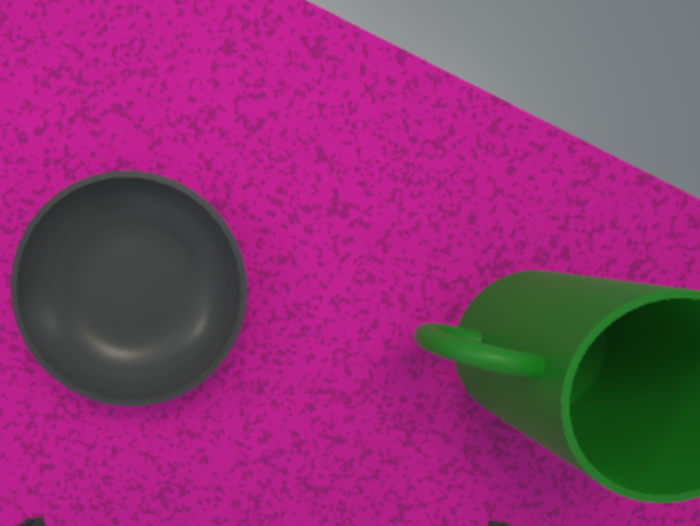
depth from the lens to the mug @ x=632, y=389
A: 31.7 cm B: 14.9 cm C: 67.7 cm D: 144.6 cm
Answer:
A
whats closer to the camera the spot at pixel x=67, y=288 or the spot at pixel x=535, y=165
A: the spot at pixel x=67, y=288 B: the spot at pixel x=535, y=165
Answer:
A
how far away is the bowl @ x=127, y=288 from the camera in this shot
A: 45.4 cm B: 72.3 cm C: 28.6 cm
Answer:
C
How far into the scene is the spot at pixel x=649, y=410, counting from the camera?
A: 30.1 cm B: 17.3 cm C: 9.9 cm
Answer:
A
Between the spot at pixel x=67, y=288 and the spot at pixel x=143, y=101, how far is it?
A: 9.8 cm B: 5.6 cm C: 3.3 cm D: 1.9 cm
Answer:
A
